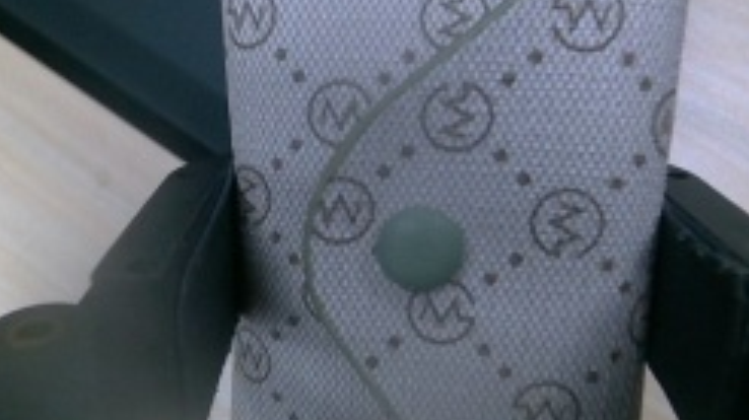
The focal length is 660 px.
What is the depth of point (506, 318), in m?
0.077
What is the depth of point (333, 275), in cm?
7.9
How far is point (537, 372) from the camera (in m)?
0.078
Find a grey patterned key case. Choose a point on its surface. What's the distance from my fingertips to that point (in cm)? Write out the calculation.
Where the fingertips would meet: pixel (416, 199), depth ≈ 11.2 cm
Grey patterned key case: pixel (452, 53), depth ≈ 7.2 cm
Ahead = object depth - fingertip depth = 7.2 - 11.2 = -4.0 cm
Right of the fingertips ≈ 0.1 cm
Down from the fingertips ≈ -1.8 cm
Distance = √(ahead² + right² + down²) = √((-4.0)² + 0.1² + (-1.8)²) = 4.4 cm
